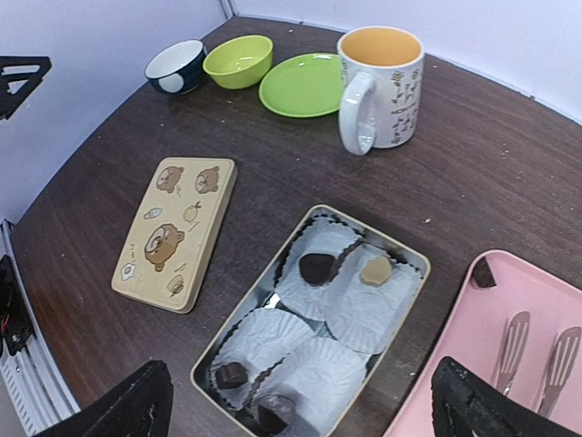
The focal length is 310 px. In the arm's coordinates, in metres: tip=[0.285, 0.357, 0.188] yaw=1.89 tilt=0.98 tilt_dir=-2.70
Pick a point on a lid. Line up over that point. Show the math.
Lid: pixel (166, 250)
Where the gripper would land: (336, 384)
Offset right in the image ≈ -0.177 m
Offset up in the image ≈ 0.136 m
Image right, in the arm's axes = (cos(yaw), sin(yaw)) = (cos(1.89), sin(1.89)) = (-0.314, 0.949)
Image up, in the arm's axes = (-sin(yaw), cos(yaw)) = (-0.949, -0.314)
Move = offset right × image right + offset up × image up = -0.177 × (-0.314, 0.949) + 0.136 × (-0.949, -0.314) = (-0.073, -0.211) m
Goal = tip + move = (0.285, 0.357) + (-0.073, -0.211) = (0.212, 0.146) m
Distance to move = √((-0.073)² + (-0.211)²) = 0.223 m
Lined up before moving (within 0.02 m)? 0.223 ≥ 0.02, so no
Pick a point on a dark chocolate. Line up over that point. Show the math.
Dark chocolate: pixel (275, 409)
Where the gripper would land: (336, 384)
Offset right in the image ≈ -0.048 m
Offset up in the image ≈ -0.020 m
Image right, in the arm's axes = (cos(yaw), sin(yaw)) = (cos(1.89), sin(1.89)) = (-0.314, 0.949)
Image up, in the arm's axes = (-sin(yaw), cos(yaw)) = (-0.949, -0.314)
Move = offset right × image right + offset up × image up = -0.048 × (-0.314, 0.949) + (-0.020) × (-0.949, -0.314) = (0.034, -0.039) m
Goal = tip + move = (0.285, 0.357) + (0.034, -0.039) = (0.319, 0.318) m
Distance to move = √(0.034² + (-0.039)²) = 0.052 m
Lined up before moving (within 0.02 m)? 0.052 ≥ 0.02, so no
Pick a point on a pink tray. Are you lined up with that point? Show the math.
Pink tray: pixel (482, 313)
Where the gripper would land: (336, 384)
Offset right in the image ≈ 0.140 m
Offset up in the image ≈ 0.047 m
Image right, in the arm's axes = (cos(yaw), sin(yaw)) = (cos(1.89), sin(1.89)) = (-0.314, 0.949)
Image up, in the arm's axes = (-sin(yaw), cos(yaw)) = (-0.949, -0.314)
Move = offset right × image right + offset up × image up = 0.140 × (-0.314, 0.949) + 0.047 × (-0.949, -0.314) = (-0.089, 0.118) m
Goal = tip + move = (0.285, 0.357) + (-0.089, 0.118) = (0.196, 0.475) m
Distance to move = √((-0.089)² + 0.118²) = 0.148 m
Lined up (within 0.02 m)? 0.148 ≥ 0.02, so no
